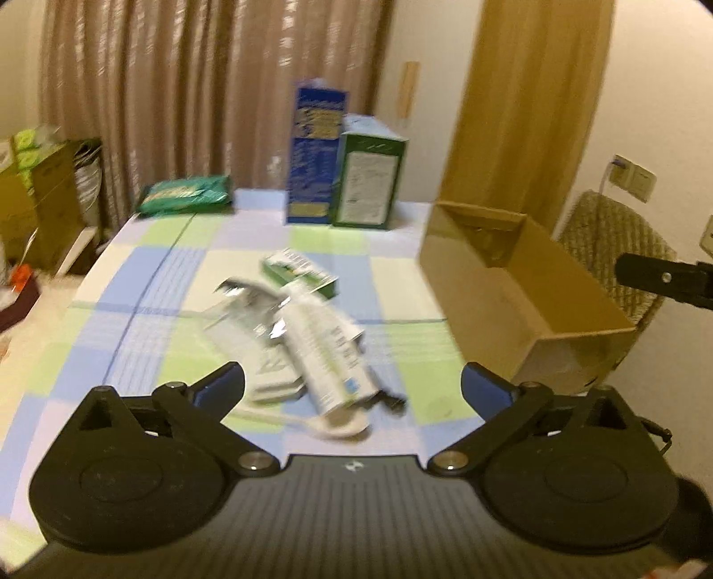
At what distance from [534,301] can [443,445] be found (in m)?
0.376

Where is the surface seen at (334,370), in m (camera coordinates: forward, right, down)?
(0.318, -0.019, 0.082)

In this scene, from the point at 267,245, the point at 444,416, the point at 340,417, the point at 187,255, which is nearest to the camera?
the point at 340,417

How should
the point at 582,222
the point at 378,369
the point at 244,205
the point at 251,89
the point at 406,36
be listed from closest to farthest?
1. the point at 378,369
2. the point at 244,205
3. the point at 582,222
4. the point at 406,36
5. the point at 251,89

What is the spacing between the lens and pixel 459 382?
40.3 cm

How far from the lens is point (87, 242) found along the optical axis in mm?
1043

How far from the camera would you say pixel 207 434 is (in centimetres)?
6.8

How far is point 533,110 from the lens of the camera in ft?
2.467

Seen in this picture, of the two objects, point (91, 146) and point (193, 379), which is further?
point (91, 146)

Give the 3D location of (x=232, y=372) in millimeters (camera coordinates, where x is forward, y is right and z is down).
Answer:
(122, -48, 34)

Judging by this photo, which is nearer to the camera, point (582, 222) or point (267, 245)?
point (267, 245)

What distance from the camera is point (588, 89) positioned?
2.356 feet

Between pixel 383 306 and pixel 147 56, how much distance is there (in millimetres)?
1540

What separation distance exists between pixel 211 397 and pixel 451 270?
429 mm

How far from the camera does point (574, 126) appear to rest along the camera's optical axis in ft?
2.621

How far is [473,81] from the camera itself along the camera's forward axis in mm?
690

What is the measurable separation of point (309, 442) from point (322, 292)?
0.744 ft

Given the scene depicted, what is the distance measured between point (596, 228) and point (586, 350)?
688 mm

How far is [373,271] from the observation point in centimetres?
57.9

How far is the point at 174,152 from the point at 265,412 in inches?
58.21

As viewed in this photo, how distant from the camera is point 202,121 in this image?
49.55 inches

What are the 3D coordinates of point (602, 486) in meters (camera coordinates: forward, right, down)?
(0.042, 0.048, 0.038)

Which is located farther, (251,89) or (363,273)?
(251,89)
